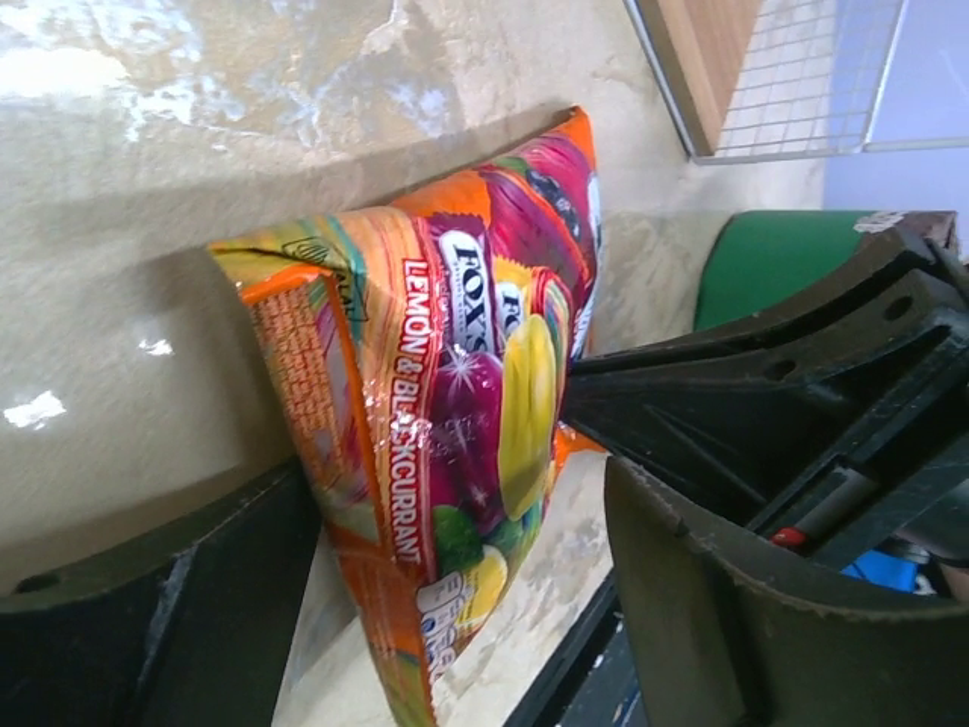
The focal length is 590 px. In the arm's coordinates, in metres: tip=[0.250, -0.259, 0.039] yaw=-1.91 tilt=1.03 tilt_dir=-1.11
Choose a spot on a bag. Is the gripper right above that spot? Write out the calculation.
Bag: at (454, 394)
Where the gripper would land: (461, 465)
Error right in the image ≈ -0.017 m
Error up in the image ≈ 0.022 m
Image right, in the arm's axes = (cos(yaw), sin(yaw)) = (cos(-1.91), sin(-1.91)) = (-0.333, -0.943)
Image up, in the arm's axes = (-sin(yaw), cos(yaw)) = (0.943, -0.333)
Move = error right × image right + error up × image up = -0.017 × (-0.333, -0.943) + 0.022 × (0.943, -0.333) = (0.026, 0.009) m
Target = tip + move = (0.250, -0.259) + (0.026, 0.009) = (0.276, -0.250) m
Length of the move = √(0.026² + 0.009²) = 0.028 m
Lined up (within 0.02 m)? 0.028 ≥ 0.02, so no
